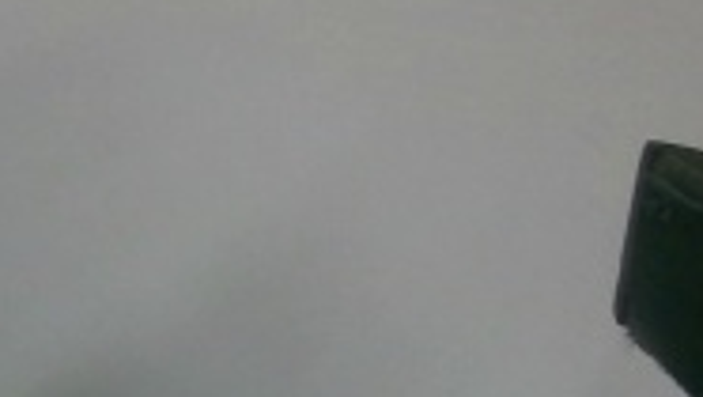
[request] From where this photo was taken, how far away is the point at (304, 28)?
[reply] 0.212 m
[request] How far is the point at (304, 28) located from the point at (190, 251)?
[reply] 0.076 m
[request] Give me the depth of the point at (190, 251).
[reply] 0.163 m
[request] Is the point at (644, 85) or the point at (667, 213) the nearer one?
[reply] the point at (667, 213)
